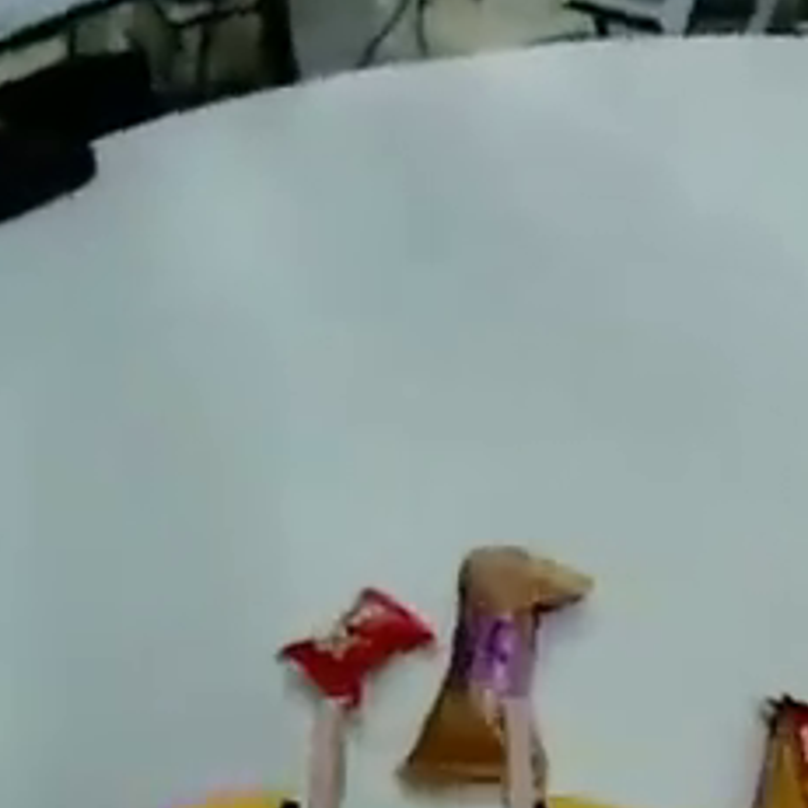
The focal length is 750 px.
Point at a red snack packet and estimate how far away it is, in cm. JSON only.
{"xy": [376, 627], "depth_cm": 22.9}
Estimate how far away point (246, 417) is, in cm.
30.6
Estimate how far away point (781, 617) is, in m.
0.23
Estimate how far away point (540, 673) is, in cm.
22.8
